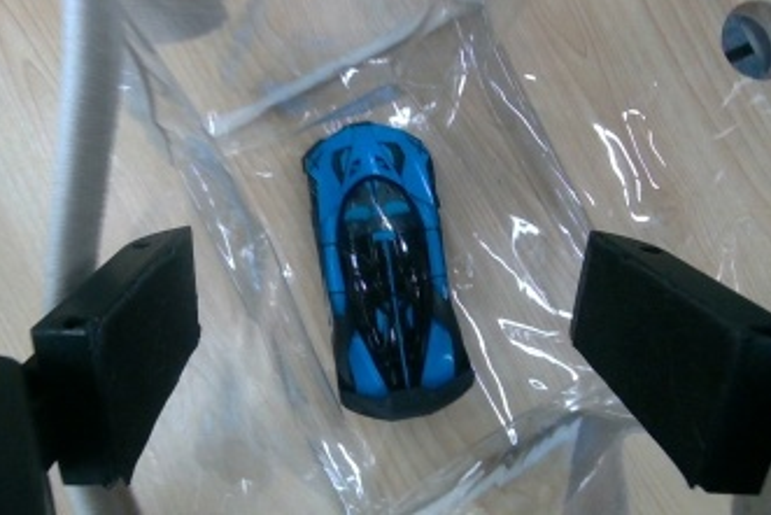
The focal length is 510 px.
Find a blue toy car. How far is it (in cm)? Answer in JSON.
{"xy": [383, 269], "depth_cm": 25.7}
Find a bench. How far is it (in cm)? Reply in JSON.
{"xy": [760, 36], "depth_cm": 30.9}
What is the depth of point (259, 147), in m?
0.283
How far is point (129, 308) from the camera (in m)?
0.072
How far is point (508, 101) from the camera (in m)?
0.295
